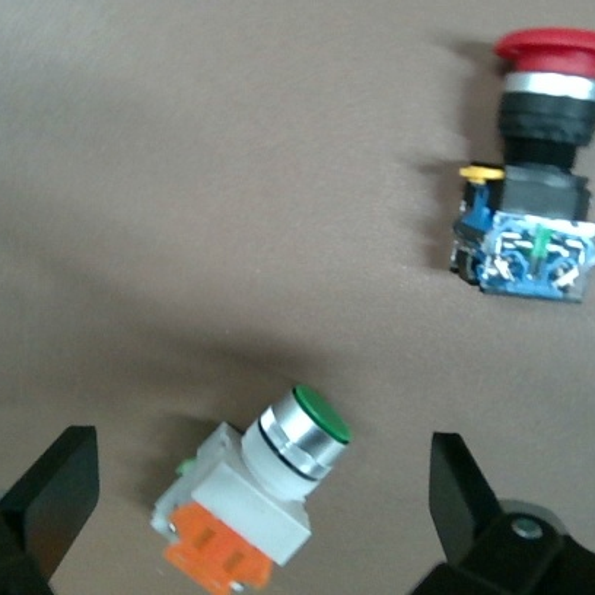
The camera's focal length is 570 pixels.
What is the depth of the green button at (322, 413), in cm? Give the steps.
True span: about 2.3 cm
Opposite edges: (296, 386), (349, 440)
Span in the image = sqrt((349 - 296)^2 + (440 - 386)^2) = 76 px
Depth = focal length * true span / span in the image = 570 * 2.3 / 76 = 17.2 cm
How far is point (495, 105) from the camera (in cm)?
18.6
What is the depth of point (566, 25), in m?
0.185
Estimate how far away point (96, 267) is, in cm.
18.0
